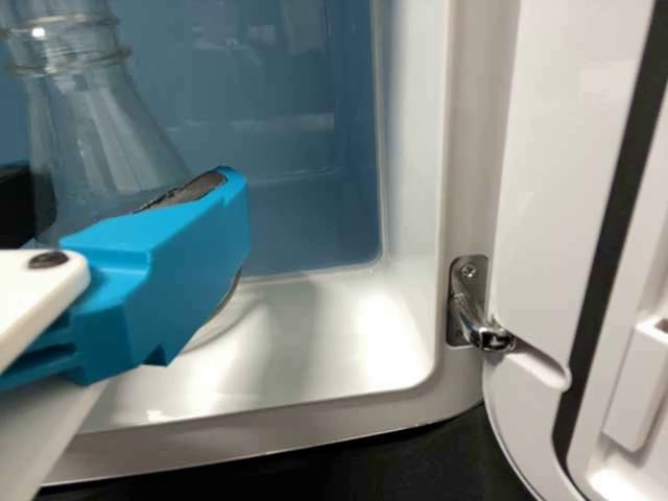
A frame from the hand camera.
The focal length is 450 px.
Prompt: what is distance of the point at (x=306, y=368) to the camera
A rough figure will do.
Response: 0.17 meters

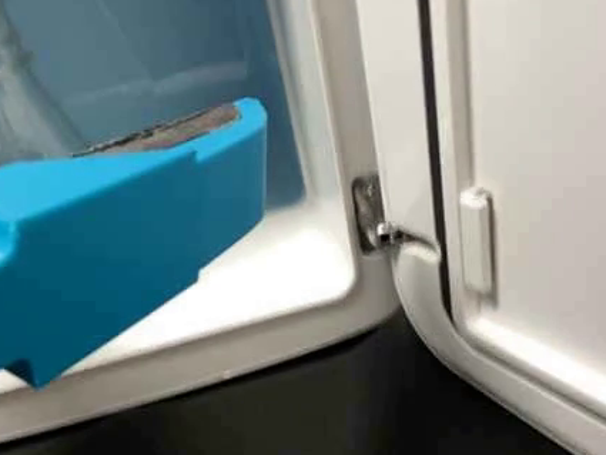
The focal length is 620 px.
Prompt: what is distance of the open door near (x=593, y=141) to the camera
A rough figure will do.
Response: 0.16 meters

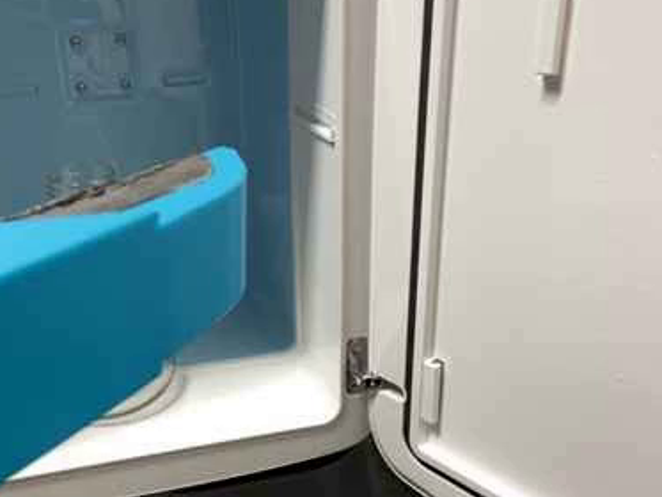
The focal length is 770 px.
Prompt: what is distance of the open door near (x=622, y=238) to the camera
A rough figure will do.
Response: 0.30 meters

